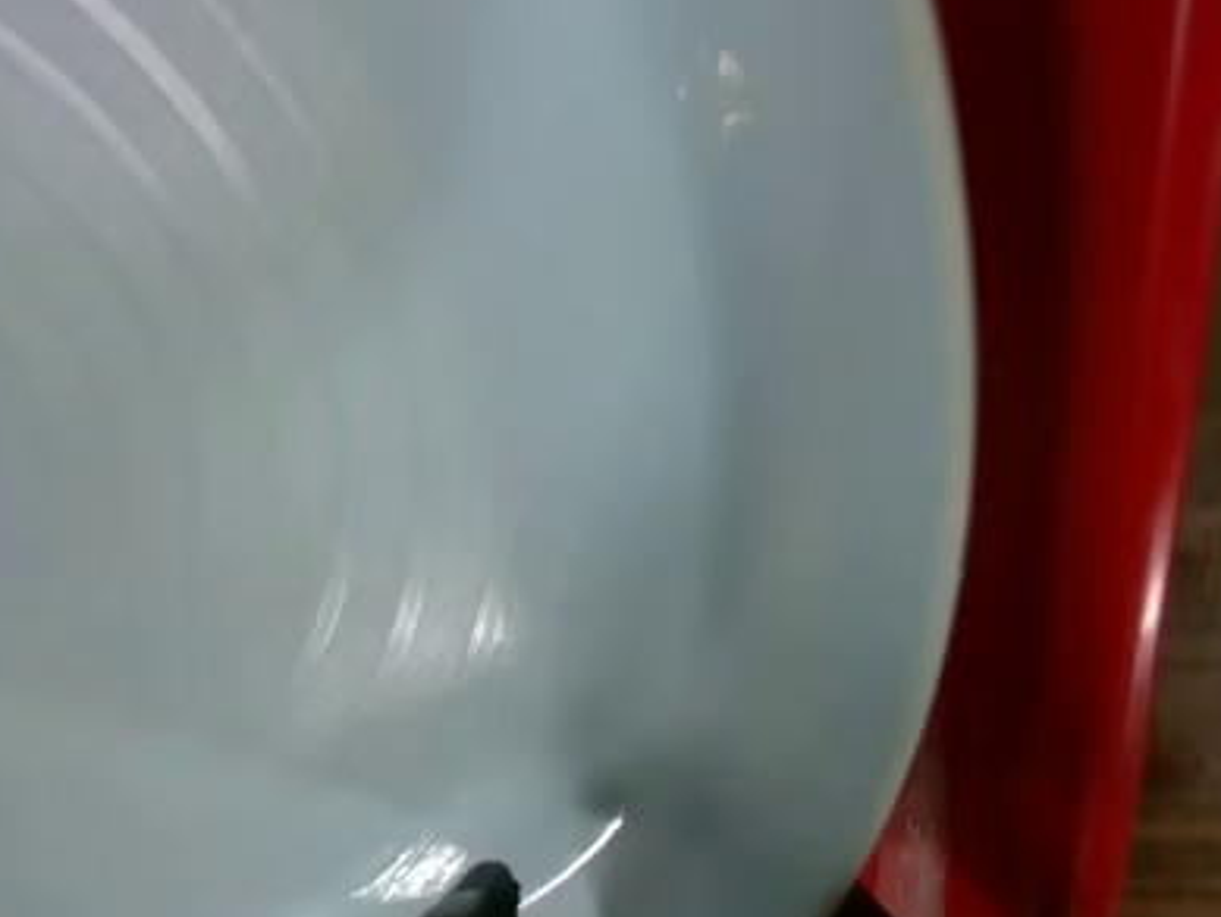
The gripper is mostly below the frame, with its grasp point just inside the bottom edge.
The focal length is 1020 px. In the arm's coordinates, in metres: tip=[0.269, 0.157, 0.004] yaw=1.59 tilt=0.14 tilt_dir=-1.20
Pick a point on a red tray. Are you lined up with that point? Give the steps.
Red tray: pixel (1090, 54)
Going straight down, the gripper lands at: (661, 889)
Error right in the image ≈ 0.028 m
Error up in the image ≈ 0.071 m
Image right, in the arm's axes = (cos(yaw), sin(yaw)) = (cos(1.59), sin(1.59)) = (-0.019, 1.000)
Image up, in the arm's axes = (-sin(yaw), cos(yaw)) = (-1.000, -0.019)
Move = error right * image right + error up * image up = 0.028 * (-0.019, 1.000) + 0.071 * (-1.000, -0.019) = (-0.072, 0.027) m
Target = tip + move = (0.269, 0.157) + (-0.072, 0.027) = (0.197, 0.184) m
Distance to move = sqrt((-0.072)^2 + 0.027^2) = 0.077 m
Lined up (within 0.02 m)? 0.077 >= 0.02, so no
